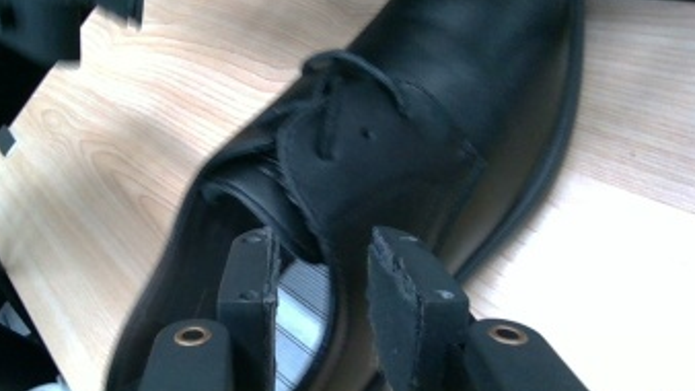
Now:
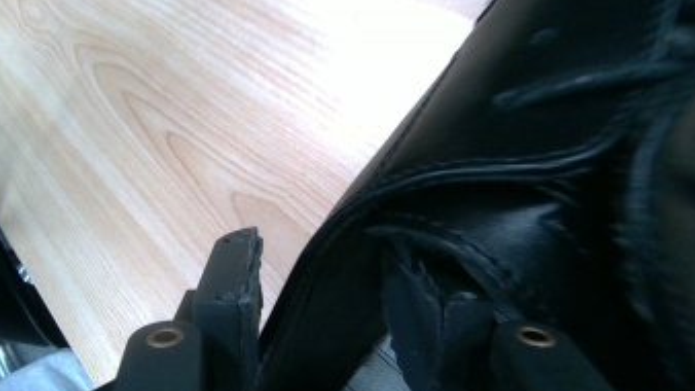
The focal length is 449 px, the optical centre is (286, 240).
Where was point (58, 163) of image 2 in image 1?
[59, 225]
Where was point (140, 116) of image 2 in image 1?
[122, 185]
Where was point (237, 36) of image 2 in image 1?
[191, 126]
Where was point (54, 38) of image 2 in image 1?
[65, 137]
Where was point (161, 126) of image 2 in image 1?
[136, 191]
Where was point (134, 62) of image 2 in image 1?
[121, 149]
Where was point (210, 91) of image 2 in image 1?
[171, 164]
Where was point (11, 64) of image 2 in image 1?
[31, 158]
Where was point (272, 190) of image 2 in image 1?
hidden
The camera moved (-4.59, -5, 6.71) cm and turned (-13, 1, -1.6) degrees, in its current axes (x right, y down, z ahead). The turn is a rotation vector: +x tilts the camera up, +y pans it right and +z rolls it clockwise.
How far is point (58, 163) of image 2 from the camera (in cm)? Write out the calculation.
Match in image 1: (59, 225)
Lens distortion: small
Without the rotation = (59, 225) rotated by (13, -1, 1.6) degrees = (43, 113)
Disparity in y = 113 − 163 = -50 px
Pixels from centre = 113 − 240 = -127 px
Depth = (focal length × move down − pixels from centre × move ahead) / disparity = (449 × (-5) − (-127) × 6.71) / (-50) = (-2245 − (-852.17)) / (-50) = -1392.83 / (-50) = 27.9 cm
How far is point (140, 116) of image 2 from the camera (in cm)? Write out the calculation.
Match in image 1: (122, 185)
Lens distortion: small
Without the rotation = (122, 185) rotated by (13, -1, 1.6) degrees = (106, 71)
Disparity in y = 71 − 116 = -45 px
Pixels from centre = 71 − 240 = -169 px
Depth = (focal length × move down − pixels from centre × move ahead) / disparity = (449 × (-5) − (-169) × 6.71) / (-45) = (-2245 − (-1133.99)) / (-45) = -1111.01 / (-45) = 24.7 cm
